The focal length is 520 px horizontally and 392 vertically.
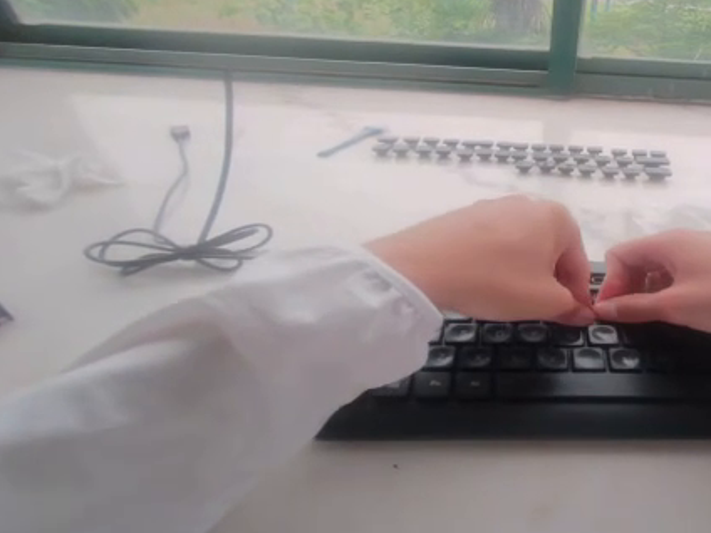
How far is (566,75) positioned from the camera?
25.97 inches

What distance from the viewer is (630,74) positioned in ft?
2.12

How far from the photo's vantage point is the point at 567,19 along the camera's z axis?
1.893 ft

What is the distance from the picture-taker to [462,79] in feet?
2.45

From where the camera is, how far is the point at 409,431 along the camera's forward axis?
0.26 meters

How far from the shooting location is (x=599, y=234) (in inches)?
14.68

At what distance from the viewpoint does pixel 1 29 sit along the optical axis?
1006 mm

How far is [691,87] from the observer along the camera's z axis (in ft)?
2.07

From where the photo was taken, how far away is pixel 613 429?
9.09 inches
